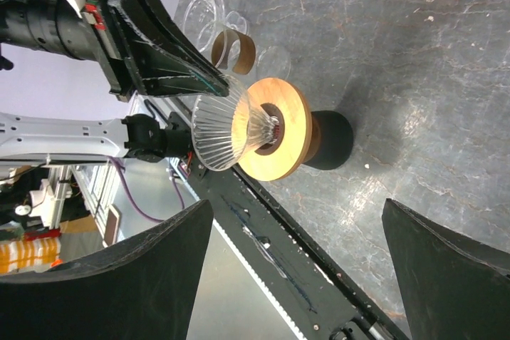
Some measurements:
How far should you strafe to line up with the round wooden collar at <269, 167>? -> Left by 33 mm
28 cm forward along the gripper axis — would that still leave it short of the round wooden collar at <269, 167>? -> Nope
